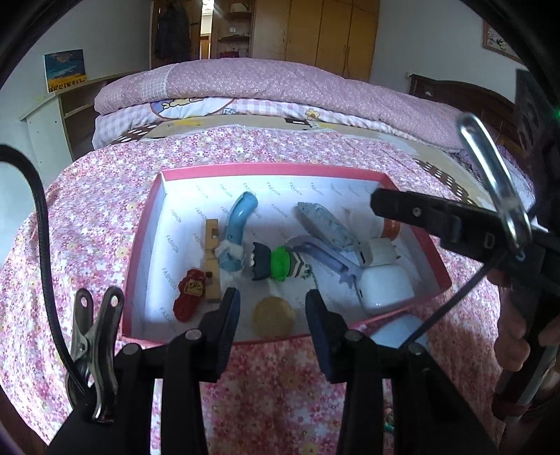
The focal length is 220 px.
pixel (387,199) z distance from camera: 119 mm
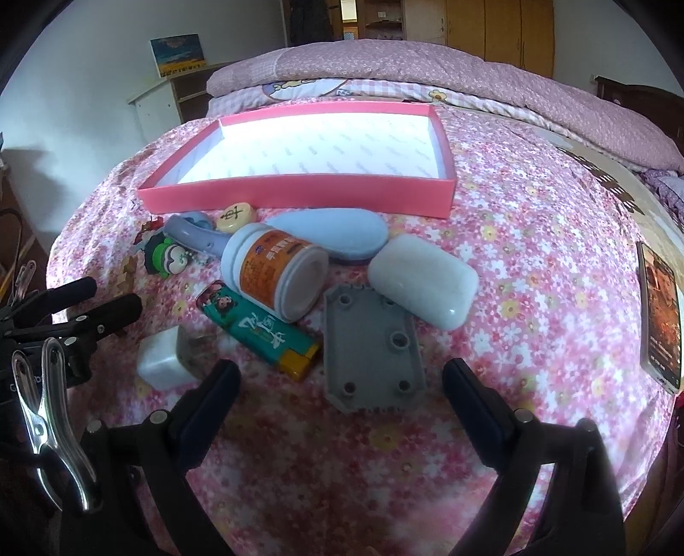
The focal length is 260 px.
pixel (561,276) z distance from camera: 134 mm
